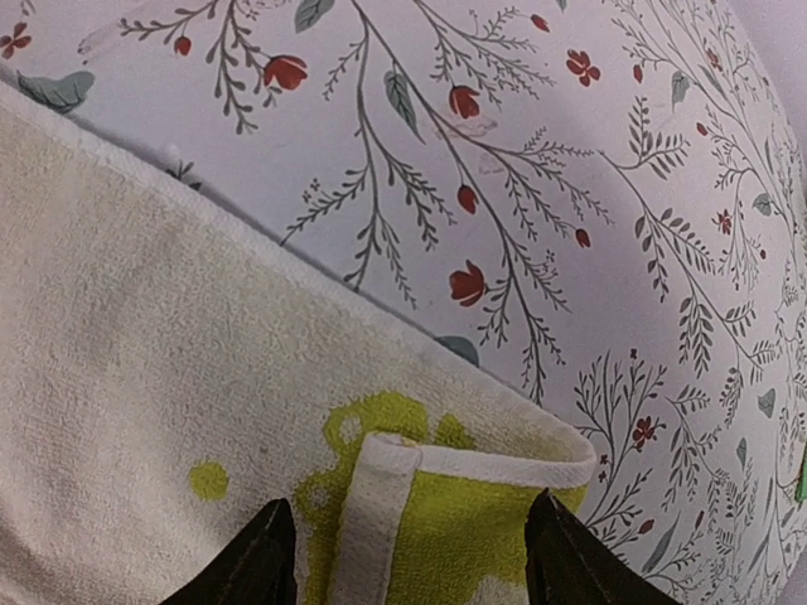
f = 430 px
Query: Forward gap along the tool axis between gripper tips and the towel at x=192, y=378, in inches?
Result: 0.5 in.
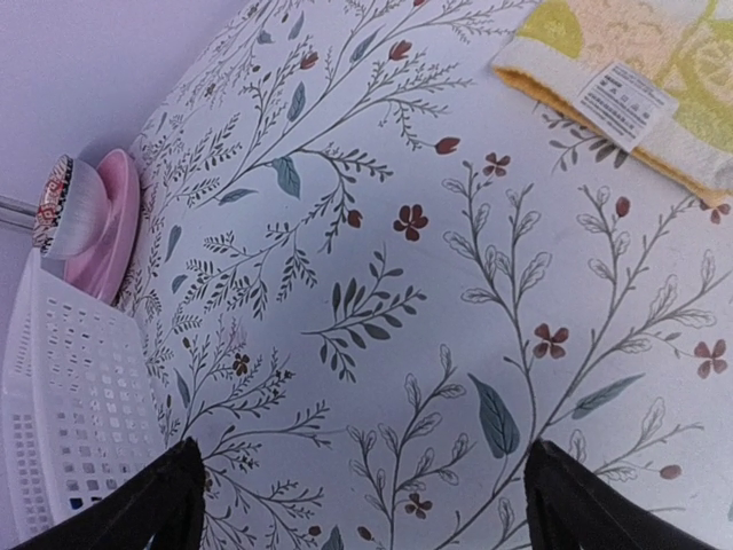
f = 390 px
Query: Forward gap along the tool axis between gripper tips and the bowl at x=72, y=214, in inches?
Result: 9.7 in.
